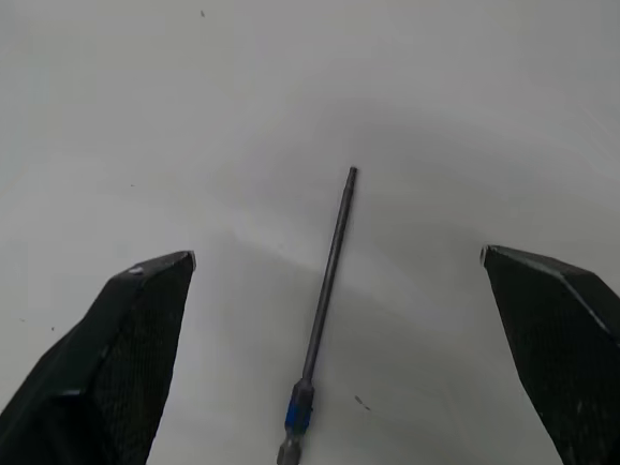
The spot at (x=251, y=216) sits 14.4 centimetres from the camera.
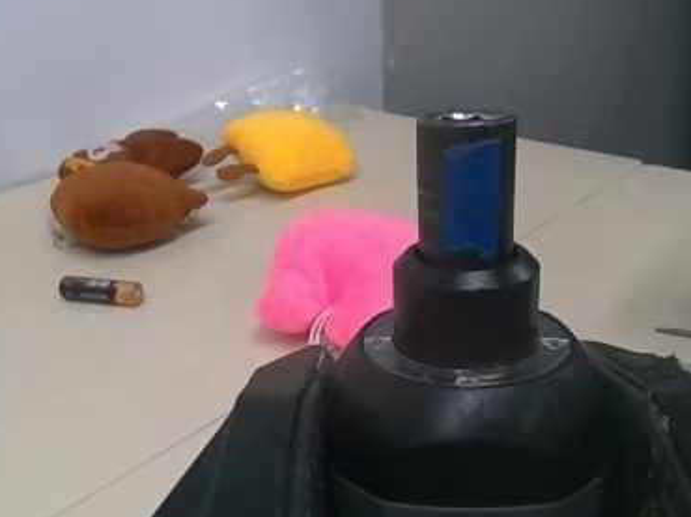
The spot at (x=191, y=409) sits 32.5 centimetres from the camera.
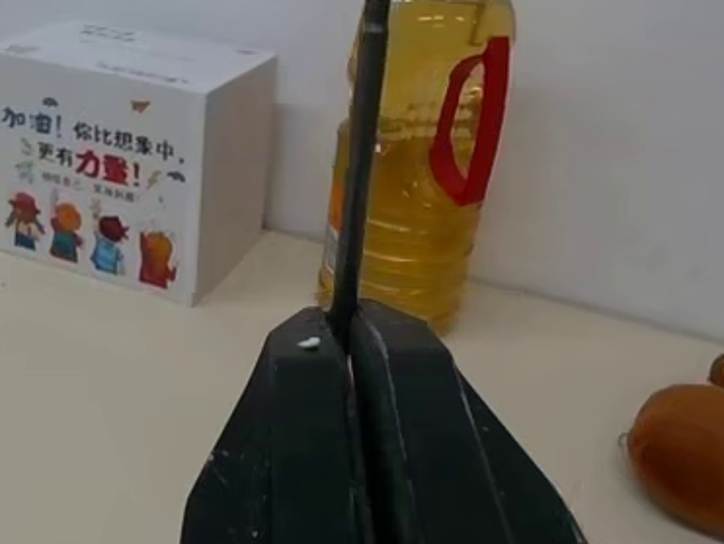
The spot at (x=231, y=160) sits 50.9 centimetres from the camera.
